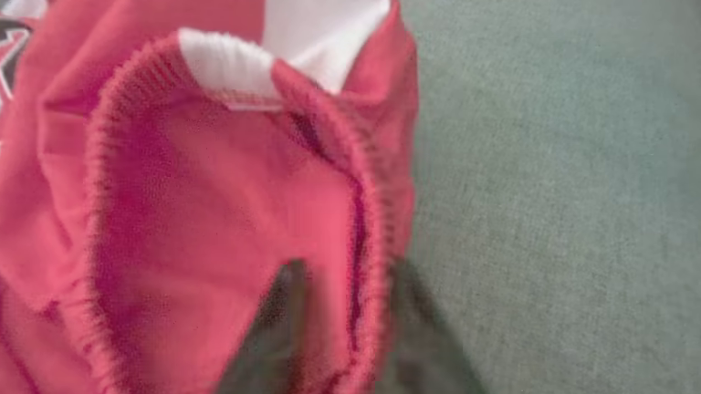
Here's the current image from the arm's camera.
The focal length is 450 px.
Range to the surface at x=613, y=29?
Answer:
about 0.250m
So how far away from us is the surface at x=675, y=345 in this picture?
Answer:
about 0.139m
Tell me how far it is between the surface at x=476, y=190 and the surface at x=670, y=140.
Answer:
about 0.095m
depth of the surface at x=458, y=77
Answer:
about 0.226m
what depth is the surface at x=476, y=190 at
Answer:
about 0.178m
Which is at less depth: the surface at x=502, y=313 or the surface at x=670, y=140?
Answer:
the surface at x=502, y=313
